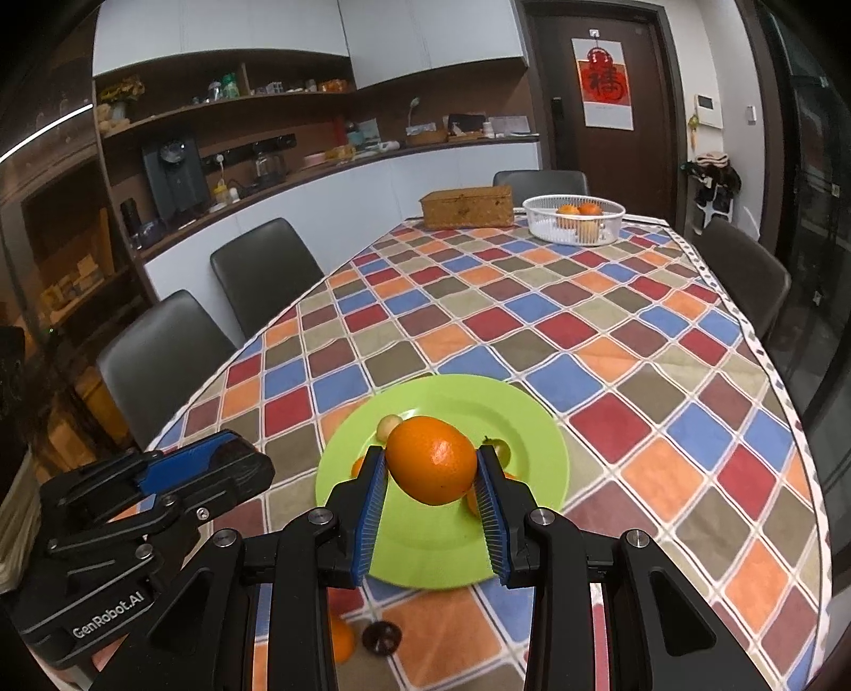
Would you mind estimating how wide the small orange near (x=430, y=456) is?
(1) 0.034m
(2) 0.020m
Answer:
(1) 0.034m
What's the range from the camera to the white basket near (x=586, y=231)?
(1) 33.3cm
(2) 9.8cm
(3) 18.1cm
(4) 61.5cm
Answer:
(4) 61.5cm
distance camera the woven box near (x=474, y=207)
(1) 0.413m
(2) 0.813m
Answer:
(2) 0.813m
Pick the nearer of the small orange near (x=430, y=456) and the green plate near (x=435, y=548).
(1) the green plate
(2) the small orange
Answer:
(2) the small orange
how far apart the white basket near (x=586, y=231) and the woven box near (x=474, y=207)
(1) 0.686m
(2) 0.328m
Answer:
(2) 0.328m
